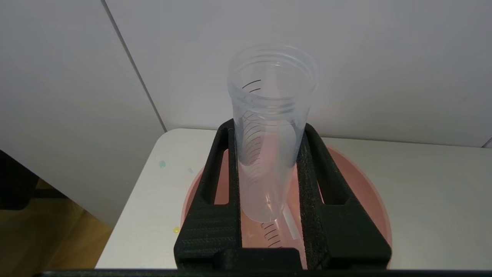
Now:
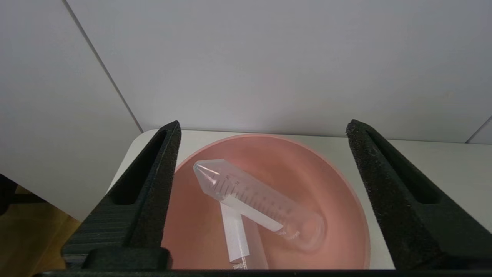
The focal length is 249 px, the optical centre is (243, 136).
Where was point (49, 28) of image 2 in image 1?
[90, 33]
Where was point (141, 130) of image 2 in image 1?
[165, 130]
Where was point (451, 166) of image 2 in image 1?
[467, 169]
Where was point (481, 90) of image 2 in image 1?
out of view
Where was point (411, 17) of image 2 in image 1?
[431, 26]
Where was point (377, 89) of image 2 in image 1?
[395, 93]
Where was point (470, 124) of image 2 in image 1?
[487, 128]
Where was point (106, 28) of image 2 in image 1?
[142, 33]
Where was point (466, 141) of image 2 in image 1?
[483, 146]
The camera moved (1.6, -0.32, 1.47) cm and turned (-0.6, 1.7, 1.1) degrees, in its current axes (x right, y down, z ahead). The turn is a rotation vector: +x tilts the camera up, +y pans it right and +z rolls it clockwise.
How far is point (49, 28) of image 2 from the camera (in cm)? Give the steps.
In image 1: (90, 33)
Lens distortion: small
With the camera's turn undone = (90, 33) rotated by (0.6, -1.7, -1.1) degrees = (77, 31)
Shift in x = 77 - 49 = 28 px
Pixels from centre = 77 - 243 = -166 px
Depth = (focal length * move right - pixels from centre * move ahead) / shift = (249 * 1.6 - (-166) * 1.47) / 28 = (398.4 - (-244.02)) / 28 = 642.42 / 28 = 22.9 cm
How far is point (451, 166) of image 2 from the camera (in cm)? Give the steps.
In image 1: (467, 169)
Lens distortion: small
With the camera's turn undone = (467, 169) rotated by (0.6, -1.7, -1.1) degrees = (454, 161)
Shift in y = 161 - 166 = -5 px, too small to triangulate
Depth by eye: about 27.1 cm
